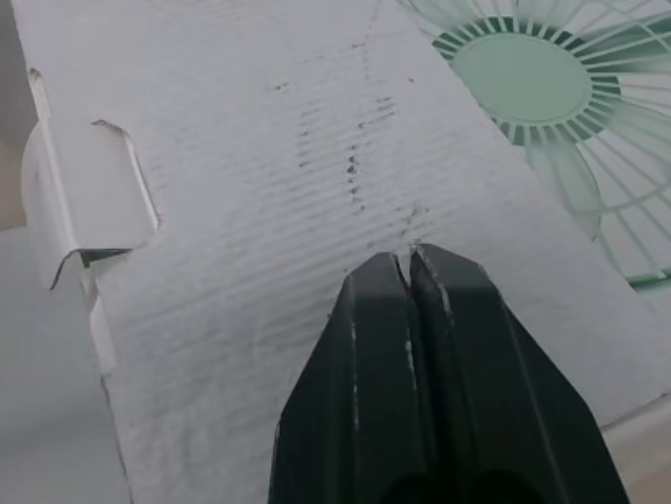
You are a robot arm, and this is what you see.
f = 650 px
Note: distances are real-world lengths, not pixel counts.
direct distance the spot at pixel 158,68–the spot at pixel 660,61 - 10.8 centimetres.
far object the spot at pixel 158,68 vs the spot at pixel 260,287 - The spot at pixel 158,68.
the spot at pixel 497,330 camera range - 7.2 centimetres.
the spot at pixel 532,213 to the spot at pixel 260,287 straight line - 4.8 centimetres.
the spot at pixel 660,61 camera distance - 13.7 centimetres.
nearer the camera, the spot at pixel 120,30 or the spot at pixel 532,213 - The spot at pixel 532,213.
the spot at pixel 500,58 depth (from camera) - 13.6 centimetres.
